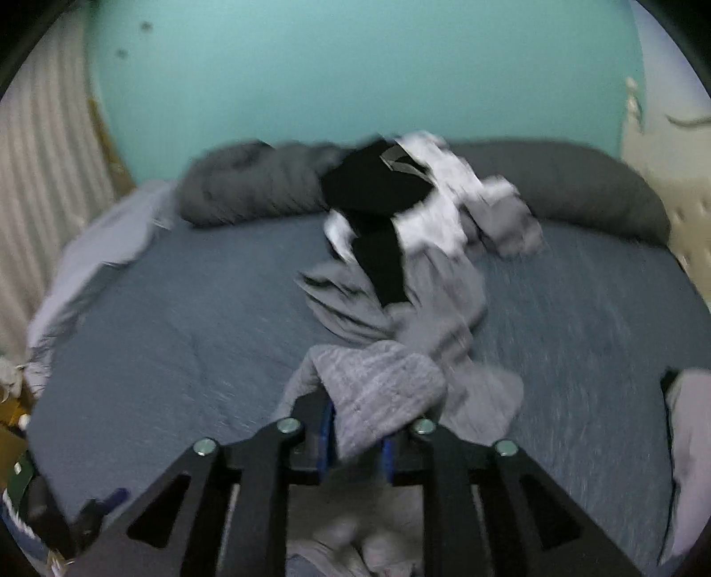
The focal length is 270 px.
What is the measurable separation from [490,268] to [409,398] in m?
0.529

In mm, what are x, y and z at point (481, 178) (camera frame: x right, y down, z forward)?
(332, -325, 599)

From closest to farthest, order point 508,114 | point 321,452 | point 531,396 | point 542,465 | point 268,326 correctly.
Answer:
point 321,452 < point 542,465 < point 531,396 < point 268,326 < point 508,114

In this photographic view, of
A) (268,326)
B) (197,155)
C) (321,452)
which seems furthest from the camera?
(197,155)

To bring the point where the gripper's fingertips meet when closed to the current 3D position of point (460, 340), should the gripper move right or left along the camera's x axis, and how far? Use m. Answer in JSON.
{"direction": "right", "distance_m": 0.147}

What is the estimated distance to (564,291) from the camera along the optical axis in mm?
447

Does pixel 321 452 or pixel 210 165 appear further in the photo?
pixel 210 165

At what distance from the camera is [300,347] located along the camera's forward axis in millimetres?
446

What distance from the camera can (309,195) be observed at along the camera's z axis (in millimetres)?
711

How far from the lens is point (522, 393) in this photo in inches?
12.19

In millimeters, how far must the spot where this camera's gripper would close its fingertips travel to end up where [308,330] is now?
351

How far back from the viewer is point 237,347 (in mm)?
460

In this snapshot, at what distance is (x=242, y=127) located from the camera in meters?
0.947

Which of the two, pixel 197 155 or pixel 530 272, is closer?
pixel 530 272

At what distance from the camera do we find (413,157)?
593mm

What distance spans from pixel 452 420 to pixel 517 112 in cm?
104.5

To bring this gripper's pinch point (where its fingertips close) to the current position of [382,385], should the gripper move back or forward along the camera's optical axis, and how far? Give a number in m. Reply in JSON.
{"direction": "back", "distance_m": 0.034}

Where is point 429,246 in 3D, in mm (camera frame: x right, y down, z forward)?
(141, -108, 488)

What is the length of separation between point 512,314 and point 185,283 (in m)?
0.773

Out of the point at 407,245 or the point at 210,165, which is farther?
the point at 210,165

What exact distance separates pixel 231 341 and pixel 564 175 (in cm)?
92.2

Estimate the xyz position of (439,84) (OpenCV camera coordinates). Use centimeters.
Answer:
(30.3, -78.1, 69.8)

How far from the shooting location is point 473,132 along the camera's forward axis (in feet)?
2.605

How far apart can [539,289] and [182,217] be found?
1096 mm

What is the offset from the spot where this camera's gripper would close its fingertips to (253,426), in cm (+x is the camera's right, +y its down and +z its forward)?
(-14.8, 14.2, 21.9)

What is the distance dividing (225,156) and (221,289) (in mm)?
580

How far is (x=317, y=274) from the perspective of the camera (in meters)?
0.509
